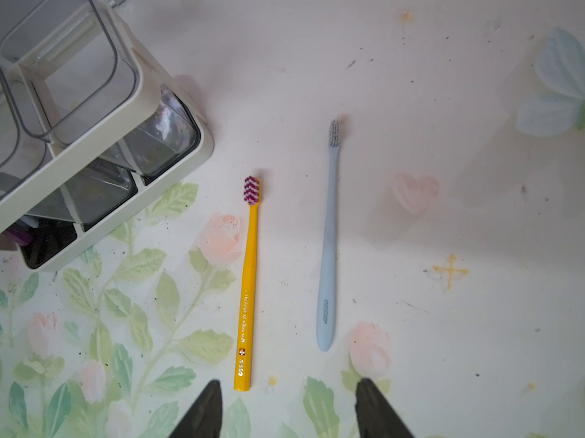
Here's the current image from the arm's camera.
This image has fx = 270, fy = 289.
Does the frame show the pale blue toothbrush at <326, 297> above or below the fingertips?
above
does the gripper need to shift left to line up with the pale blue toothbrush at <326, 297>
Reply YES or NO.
NO
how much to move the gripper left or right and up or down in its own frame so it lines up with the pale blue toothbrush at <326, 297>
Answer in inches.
right 1.2 inches / down 2.3 inches
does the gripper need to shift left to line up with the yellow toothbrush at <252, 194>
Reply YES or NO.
YES
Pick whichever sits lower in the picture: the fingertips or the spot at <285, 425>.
the spot at <285, 425>
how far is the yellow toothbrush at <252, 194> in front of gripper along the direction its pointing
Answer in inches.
6.5 inches
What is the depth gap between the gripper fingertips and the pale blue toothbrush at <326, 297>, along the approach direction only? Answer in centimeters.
12.3 centimeters
